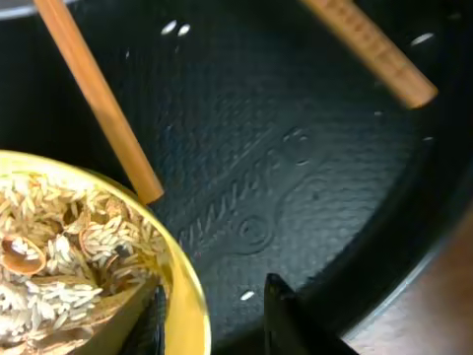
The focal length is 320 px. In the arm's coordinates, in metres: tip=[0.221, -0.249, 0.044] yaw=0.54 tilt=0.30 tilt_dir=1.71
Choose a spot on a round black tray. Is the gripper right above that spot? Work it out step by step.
Round black tray: pixel (297, 187)
Going straight down, the gripper lands at: (201, 233)
Offset right in the image ≈ 0.042 m
Offset up in the image ≈ 0.020 m
Image right, in the arm's axes = (cos(yaw), sin(yaw)) = (cos(0.54), sin(0.54)) = (0.858, 0.514)
Image up, in the arm's axes = (-sin(yaw), cos(yaw)) = (-0.514, 0.858)
Move = offset right × image right + offset up × image up = 0.042 × (0.858, 0.514) + 0.020 × (-0.514, 0.858) = (0.026, 0.039) m
New position = tip + move = (0.221, -0.249) + (0.026, 0.039) = (0.247, -0.210) m
Distance to move = √(0.026² + 0.039²) = 0.047 m
Lined up (within 0.02 m)? 0.047 ≥ 0.02, so no
